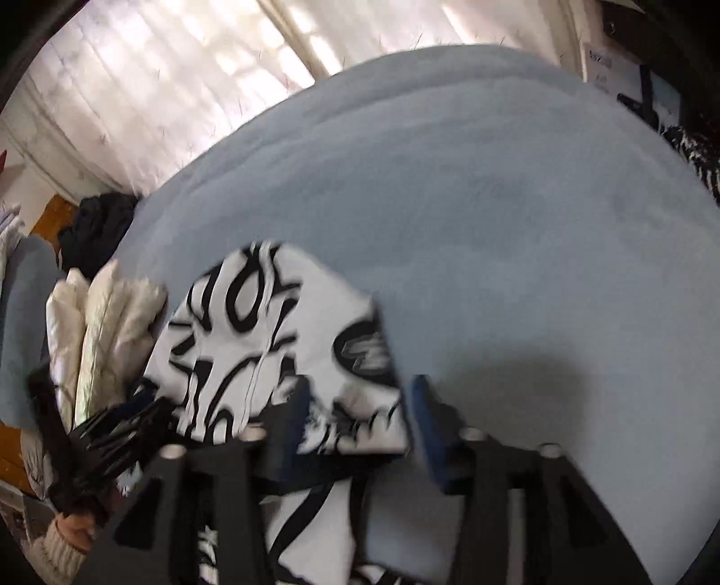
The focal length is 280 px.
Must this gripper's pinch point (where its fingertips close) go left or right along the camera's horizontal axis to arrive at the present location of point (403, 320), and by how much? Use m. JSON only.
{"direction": "right", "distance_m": 0.026}

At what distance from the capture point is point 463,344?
0.493 feet

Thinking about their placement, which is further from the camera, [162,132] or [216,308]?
[162,132]

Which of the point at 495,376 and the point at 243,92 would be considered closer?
the point at 495,376

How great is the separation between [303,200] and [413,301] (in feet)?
0.594

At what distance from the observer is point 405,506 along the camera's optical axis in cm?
11.8

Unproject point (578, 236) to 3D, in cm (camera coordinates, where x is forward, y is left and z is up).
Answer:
(14.4, -15.3, 5.2)

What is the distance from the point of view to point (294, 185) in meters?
0.304

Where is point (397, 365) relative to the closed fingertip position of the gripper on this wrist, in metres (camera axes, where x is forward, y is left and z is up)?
(0.031, -0.021, 0.003)

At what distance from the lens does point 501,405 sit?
12.6cm

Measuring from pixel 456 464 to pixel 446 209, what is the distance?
183mm

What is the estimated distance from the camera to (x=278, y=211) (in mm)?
290

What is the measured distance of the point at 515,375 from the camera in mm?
130

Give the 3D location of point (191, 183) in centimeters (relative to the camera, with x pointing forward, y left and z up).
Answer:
(55.5, 43.3, 32.2)

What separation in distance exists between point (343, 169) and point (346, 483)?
0.292 meters

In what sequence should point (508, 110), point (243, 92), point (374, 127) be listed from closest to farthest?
point (508, 110) < point (374, 127) < point (243, 92)

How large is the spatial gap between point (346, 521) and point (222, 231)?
35.2 cm

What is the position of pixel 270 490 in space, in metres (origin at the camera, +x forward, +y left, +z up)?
(0.062, 0.025, -0.051)

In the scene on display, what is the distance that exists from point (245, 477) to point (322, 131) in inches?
17.48

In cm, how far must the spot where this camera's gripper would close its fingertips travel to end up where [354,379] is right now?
2.4

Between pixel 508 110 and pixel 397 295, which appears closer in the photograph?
pixel 397 295

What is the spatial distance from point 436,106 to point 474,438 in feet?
1.230

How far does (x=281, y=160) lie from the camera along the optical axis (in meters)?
0.361

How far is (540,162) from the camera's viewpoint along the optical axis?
182 millimetres

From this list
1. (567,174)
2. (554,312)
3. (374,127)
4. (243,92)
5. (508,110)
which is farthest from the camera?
(243,92)

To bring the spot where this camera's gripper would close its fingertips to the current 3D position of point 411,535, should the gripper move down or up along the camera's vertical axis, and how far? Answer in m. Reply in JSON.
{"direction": "down", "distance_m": 0.085}

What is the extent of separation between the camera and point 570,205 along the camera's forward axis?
0.155 metres
